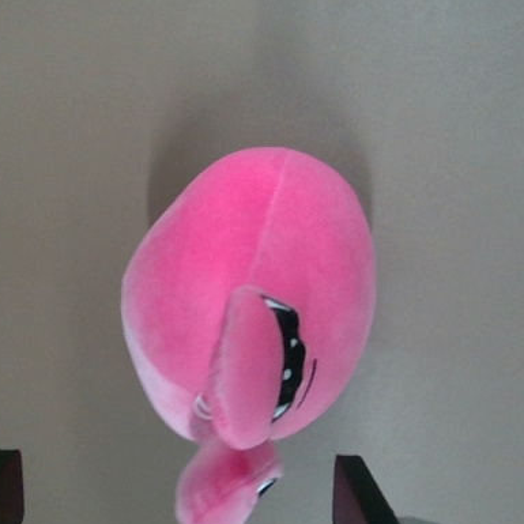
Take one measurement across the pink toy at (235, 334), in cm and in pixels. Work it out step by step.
True size ≈ 13.3 cm
Endpoints: (132, 259), (329, 403)
Apparent size = √((329 − 132)² + (403 − 259)²) = 244 px
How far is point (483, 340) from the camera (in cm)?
34.4
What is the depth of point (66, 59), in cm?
35.7
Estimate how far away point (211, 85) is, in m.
0.337
